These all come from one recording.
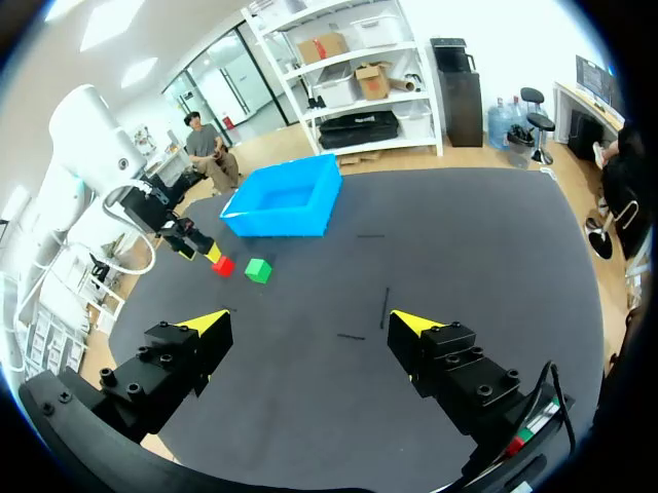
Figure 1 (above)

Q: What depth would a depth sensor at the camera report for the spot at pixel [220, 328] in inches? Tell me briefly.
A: About 3.8 in.
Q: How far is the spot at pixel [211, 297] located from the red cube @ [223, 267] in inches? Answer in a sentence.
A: I get 2.7 in.
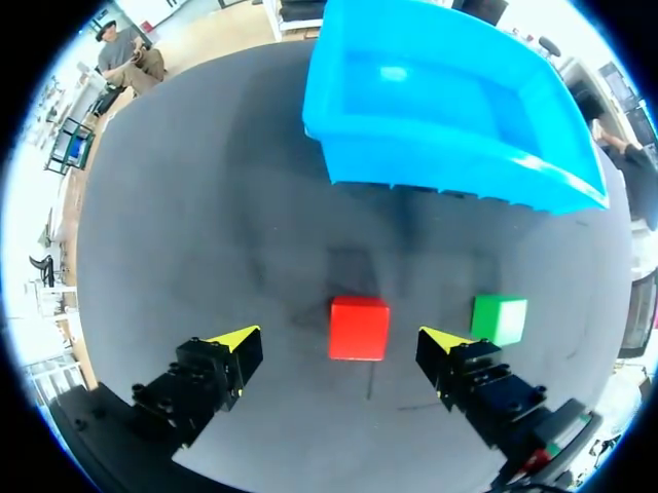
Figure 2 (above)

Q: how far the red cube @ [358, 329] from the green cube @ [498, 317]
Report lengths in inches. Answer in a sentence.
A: That's roughly 3.4 in.
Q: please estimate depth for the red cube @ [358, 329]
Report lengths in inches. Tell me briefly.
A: Around 4.0 in.
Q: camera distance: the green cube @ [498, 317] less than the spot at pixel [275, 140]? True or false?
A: true
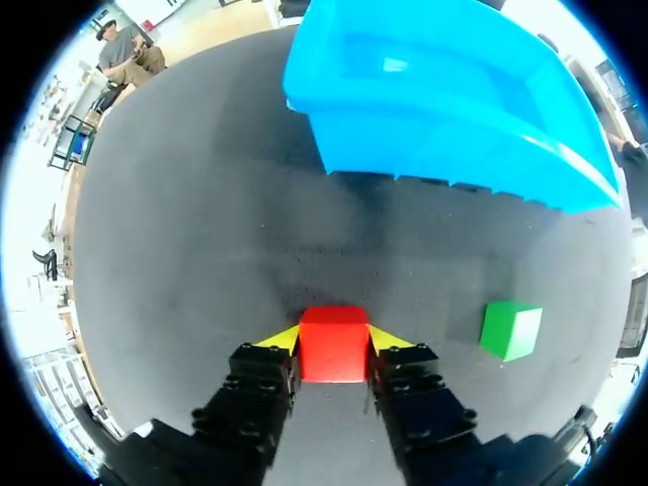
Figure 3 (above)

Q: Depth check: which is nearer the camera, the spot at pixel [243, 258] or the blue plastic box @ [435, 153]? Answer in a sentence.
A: The blue plastic box @ [435, 153] is the nearer one.
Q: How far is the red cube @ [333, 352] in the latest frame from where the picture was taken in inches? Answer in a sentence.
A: The depth is 3.3 in.
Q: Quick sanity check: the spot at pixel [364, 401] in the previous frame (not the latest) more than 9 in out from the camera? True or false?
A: false
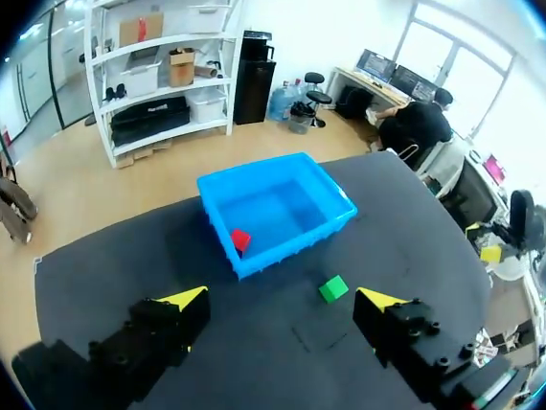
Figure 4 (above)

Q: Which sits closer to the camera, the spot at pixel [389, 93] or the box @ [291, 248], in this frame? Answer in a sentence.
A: The box @ [291, 248] sits closer.
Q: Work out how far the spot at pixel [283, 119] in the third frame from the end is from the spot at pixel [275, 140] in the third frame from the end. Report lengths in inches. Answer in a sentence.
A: That's roughly 0.8 in.
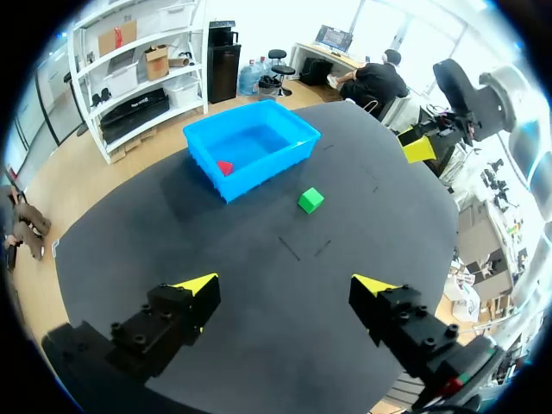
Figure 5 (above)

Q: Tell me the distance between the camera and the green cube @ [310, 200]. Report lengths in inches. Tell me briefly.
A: Estimated at 12.0 in.
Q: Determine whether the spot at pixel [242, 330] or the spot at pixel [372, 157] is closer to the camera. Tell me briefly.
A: the spot at pixel [242, 330]
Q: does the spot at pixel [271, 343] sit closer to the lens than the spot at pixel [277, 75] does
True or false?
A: true
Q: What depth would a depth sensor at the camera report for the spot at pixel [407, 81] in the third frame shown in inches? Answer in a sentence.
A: I'd estimate 4.3 in.
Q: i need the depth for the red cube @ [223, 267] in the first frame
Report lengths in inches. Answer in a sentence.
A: That's 15.8 in.
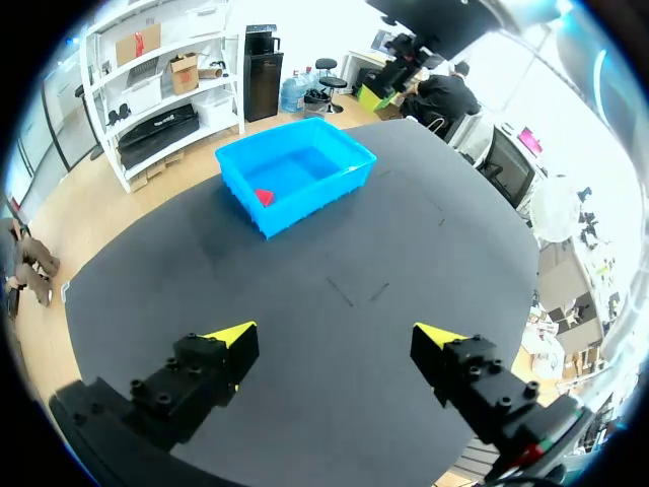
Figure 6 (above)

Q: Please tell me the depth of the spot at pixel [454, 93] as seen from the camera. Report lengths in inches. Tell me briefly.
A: Somewhere near 48.7 in.
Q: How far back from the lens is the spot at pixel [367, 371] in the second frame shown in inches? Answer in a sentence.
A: It's about 5.0 in away.
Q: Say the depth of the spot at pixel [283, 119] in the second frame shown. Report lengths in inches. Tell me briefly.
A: Depth: 5.6 in.
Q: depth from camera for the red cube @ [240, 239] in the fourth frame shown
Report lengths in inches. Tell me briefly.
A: 11.7 in.
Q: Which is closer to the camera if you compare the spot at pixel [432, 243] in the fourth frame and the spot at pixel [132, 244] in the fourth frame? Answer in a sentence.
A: I'd say the spot at pixel [132, 244] in the fourth frame.
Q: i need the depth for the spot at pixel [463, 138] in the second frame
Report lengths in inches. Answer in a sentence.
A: That's 2.5 in.
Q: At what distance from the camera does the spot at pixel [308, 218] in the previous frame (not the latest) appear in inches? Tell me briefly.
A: 12.7 in.
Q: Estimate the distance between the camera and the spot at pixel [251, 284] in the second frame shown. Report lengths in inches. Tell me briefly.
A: Somewhere near 5.3 in.
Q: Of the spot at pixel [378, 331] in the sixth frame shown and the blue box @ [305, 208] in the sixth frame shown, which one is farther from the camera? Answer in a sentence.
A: The blue box @ [305, 208] in the sixth frame shown, it's more distant.
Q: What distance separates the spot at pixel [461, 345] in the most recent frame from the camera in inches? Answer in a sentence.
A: The camera is 2.9 in from the spot at pixel [461, 345] in the most recent frame.
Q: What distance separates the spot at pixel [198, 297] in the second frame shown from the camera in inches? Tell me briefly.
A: Roughly 5.2 in.
